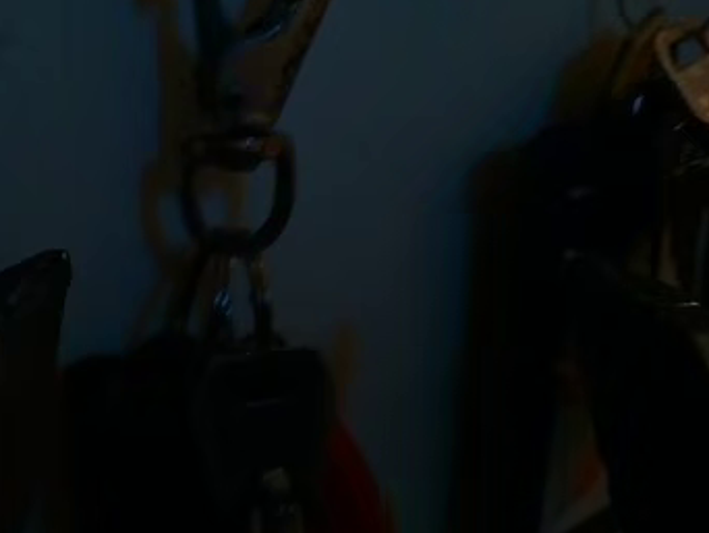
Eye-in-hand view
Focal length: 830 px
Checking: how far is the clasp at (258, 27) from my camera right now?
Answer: about 11.5 cm
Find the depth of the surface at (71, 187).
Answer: about 12.0 cm
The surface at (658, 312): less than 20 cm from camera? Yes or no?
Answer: yes
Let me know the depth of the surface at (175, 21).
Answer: about 11.8 cm
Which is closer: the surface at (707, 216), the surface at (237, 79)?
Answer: the surface at (237, 79)
